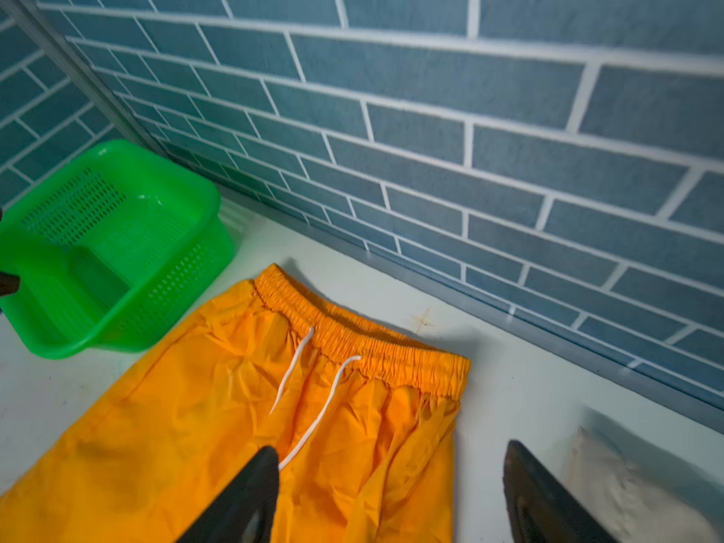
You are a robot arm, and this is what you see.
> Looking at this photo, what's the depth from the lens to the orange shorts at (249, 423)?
34.4 cm, roughly.
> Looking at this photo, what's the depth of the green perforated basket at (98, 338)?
36.1 cm, roughly.
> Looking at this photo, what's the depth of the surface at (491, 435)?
29.0 cm, roughly.
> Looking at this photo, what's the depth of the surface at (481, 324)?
34.7 cm, roughly.
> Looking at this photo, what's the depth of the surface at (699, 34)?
11.1 cm, roughly.
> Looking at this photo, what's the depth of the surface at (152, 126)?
60.9 cm, roughly.
